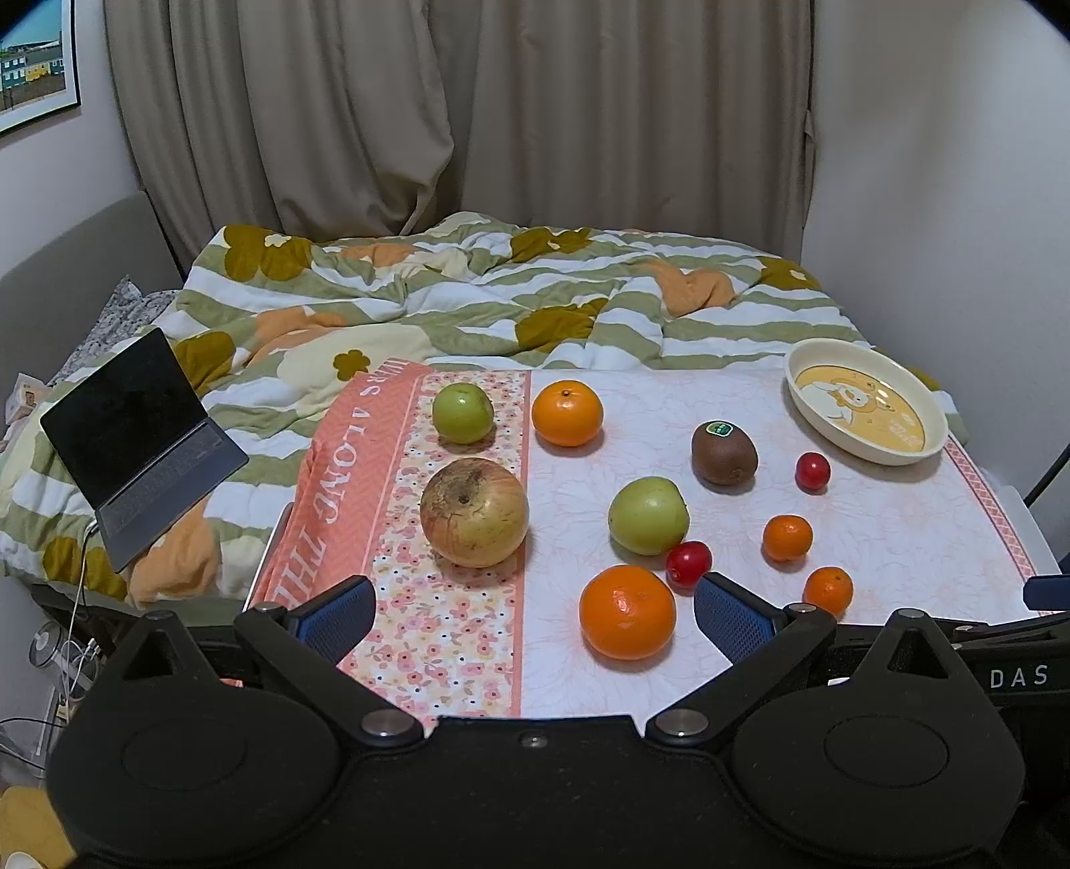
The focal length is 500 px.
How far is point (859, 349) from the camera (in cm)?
49.3
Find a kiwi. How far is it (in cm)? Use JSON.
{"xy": [724, 453], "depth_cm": 36.9}
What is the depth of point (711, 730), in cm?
6.0
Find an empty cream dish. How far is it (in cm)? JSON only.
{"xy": [867, 400], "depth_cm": 46.6}
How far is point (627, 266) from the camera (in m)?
1.103
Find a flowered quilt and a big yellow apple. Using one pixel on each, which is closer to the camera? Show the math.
Flowered quilt: pixel (469, 301), depth: about 98.0 cm
Big yellow apple: pixel (473, 513), depth: about 30.4 cm
Depths: 30.4 < 98.0
Closer: big yellow apple
